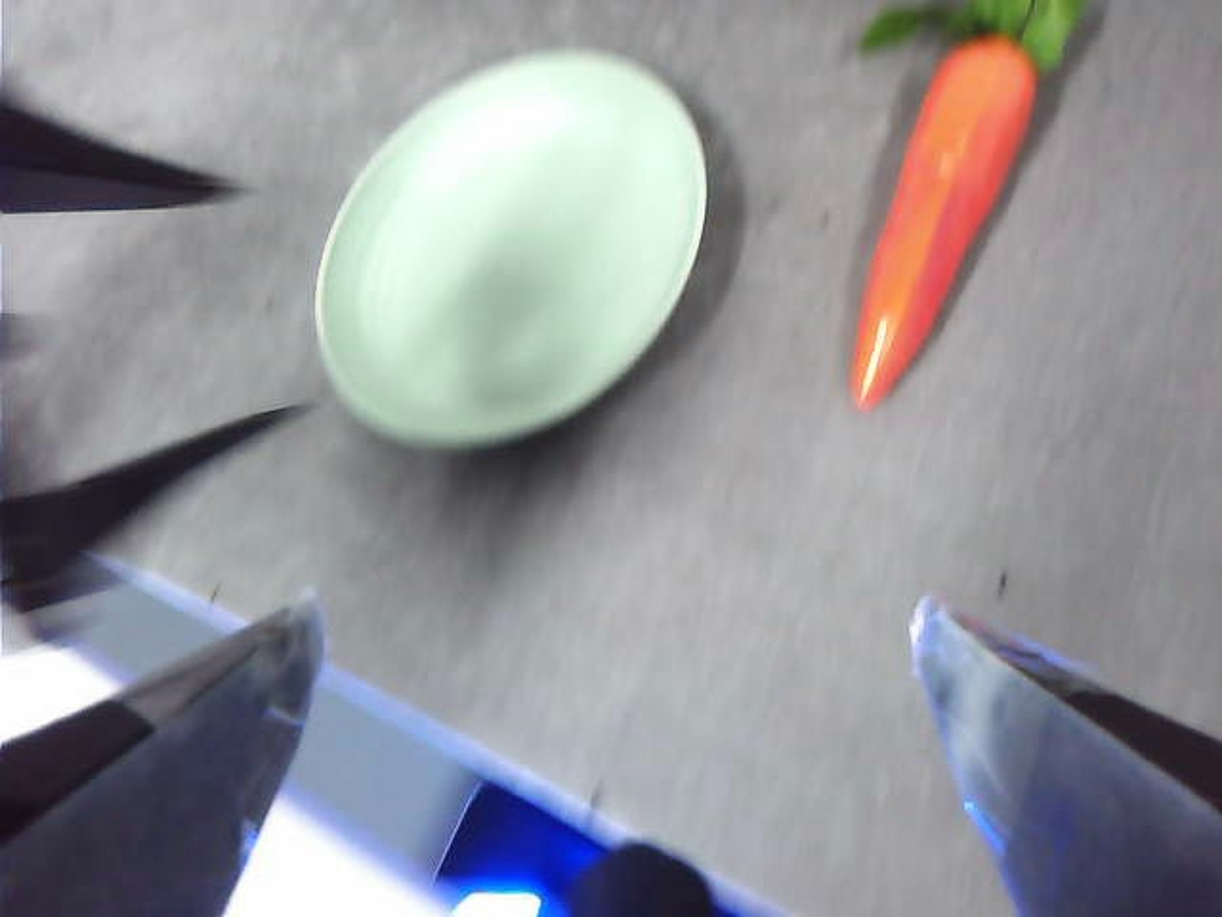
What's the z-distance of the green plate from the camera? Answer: 42.7 centimeters
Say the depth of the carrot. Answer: 32.0 centimeters
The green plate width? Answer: 20.6 centimeters
